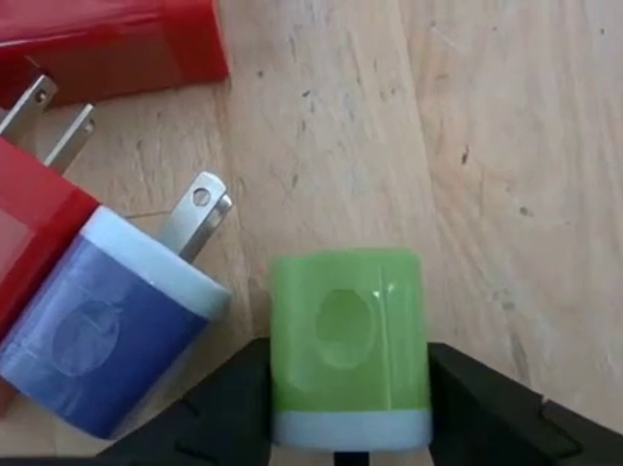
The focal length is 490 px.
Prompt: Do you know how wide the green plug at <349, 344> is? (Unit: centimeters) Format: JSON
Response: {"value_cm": 2.8}

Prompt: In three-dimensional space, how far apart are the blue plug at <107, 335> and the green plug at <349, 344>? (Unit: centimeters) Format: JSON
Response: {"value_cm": 4.1}

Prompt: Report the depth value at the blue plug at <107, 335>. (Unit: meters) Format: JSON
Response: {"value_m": 0.083}

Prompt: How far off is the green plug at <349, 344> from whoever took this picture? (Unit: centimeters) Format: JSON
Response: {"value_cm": 8.2}

